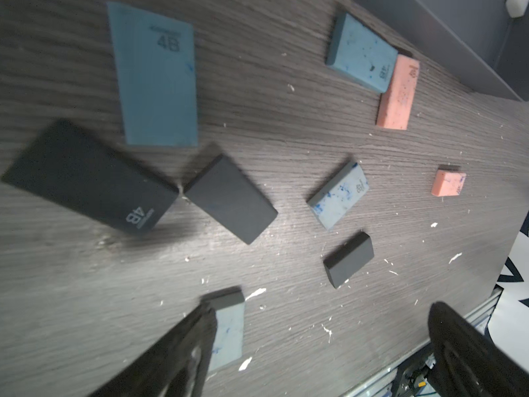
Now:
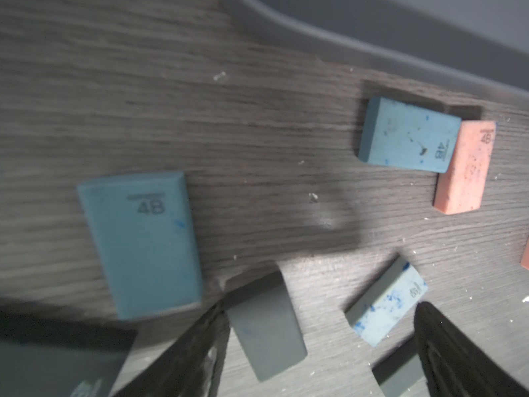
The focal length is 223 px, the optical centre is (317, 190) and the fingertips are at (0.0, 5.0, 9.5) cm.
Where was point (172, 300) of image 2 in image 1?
[174, 138]
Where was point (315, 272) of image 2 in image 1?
[287, 158]
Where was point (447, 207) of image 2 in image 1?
[385, 122]
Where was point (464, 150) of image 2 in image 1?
[398, 78]
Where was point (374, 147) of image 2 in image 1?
[339, 52]
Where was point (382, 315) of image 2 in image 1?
[335, 203]
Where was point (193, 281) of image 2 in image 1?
[194, 124]
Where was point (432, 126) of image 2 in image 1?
[379, 50]
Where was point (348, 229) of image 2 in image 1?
[315, 126]
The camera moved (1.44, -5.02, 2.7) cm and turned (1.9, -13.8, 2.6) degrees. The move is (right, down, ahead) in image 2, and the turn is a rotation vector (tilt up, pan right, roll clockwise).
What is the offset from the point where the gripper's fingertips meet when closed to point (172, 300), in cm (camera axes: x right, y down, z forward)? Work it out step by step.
Same point in image 1: (174, 138)
Lens distortion: small
Without the rotation = (174, 138) rotated by (-1.9, 13.8, -2.6) degrees = (240, 156)
Parallax in y = 156 - 300 = -144 px
Pixels from centre = 156 - 190 = -34 px
Depth = (focal length * move down - pixels from centre * move ahead) / parallax = (223 * (-5.02) - (-34) * 2.7) / (-144) = (-1119.46 - (-91.8)) / (-144) = -1027.66 / (-144) = 7.1 cm
Right of the camera ~ -4.7 cm
Down from the camera ~ 3.3 cm
From the fingertips = (right, down, depth) - fingertips = (-4.7, 3.3, 7.1) - (0.0, 5.0, 9.5) = (-4.7, -1.7, -2.4) cm
Would closing now pinch that exact spot? no
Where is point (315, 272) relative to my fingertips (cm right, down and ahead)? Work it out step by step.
Same point in image 1: (287, 158)
Lens distortion: small
Without the rotation = (287, 158) rotated by (-1.9, 13.8, -2.6) degrees = (340, 166)
Parallax in y = 166 - 272 = -106 px
Pixels from centre = 166 - 190 = -24 px
Depth = (focal length * move down - pixels from centre * move ahead) / parallax = (223 * (-5.02) - (-24) * 2.7) / (-106) = (-1119.46 - (-64.8)) / (-106) = -1054.66 / (-106) = 9.9 cm
Right of the camera ~ -0.1 cm
Down from the camera ~ 3.4 cm
From the fingertips = (right, down, depth) - fingertips = (-0.1, 3.4, 9.9) - (0.0, 5.0, 9.5) = (-0.1, -1.6, 0.4) cm
Would closing now pinch that exact spot? maybe
